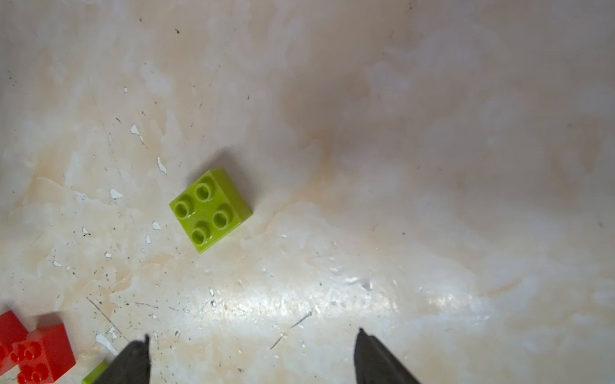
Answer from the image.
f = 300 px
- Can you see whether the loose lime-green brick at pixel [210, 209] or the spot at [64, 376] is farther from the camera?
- I'd go with the spot at [64, 376].
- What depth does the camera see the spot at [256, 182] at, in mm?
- About 171 mm from the camera.
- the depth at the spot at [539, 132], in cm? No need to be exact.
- I'd estimate 15 cm.
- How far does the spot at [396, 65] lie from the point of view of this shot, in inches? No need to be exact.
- I'd say 6 in.
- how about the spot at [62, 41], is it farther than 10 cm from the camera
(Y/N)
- Y
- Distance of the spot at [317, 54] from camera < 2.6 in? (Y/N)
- N
